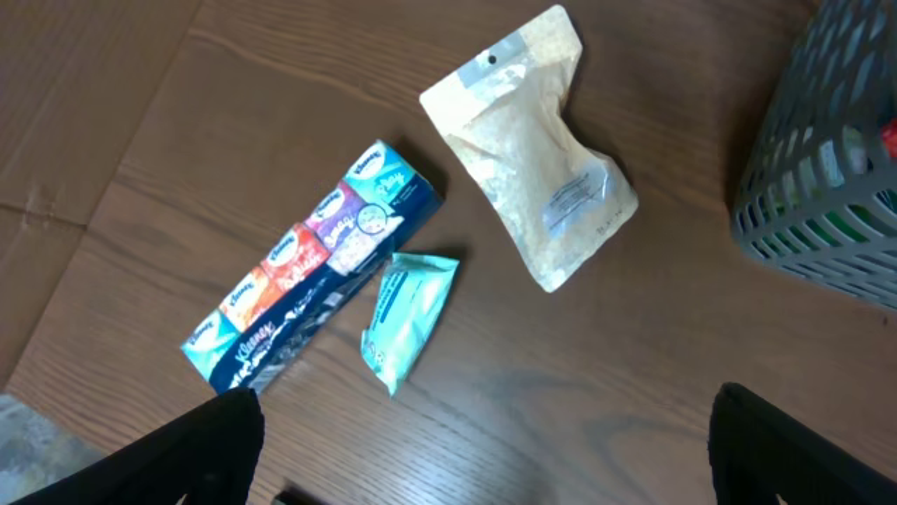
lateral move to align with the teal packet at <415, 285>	1.2in left
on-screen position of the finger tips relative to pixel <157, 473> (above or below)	above
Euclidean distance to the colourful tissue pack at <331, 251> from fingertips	12.7in
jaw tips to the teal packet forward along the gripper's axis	10.6in
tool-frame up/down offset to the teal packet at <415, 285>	4.9in down
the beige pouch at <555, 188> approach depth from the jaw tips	12.0in
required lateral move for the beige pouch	right
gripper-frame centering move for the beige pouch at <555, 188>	3.5in right, then 2.0in down
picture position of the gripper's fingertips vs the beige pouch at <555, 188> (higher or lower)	lower
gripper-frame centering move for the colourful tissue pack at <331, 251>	4.1in left, then 4.0in down
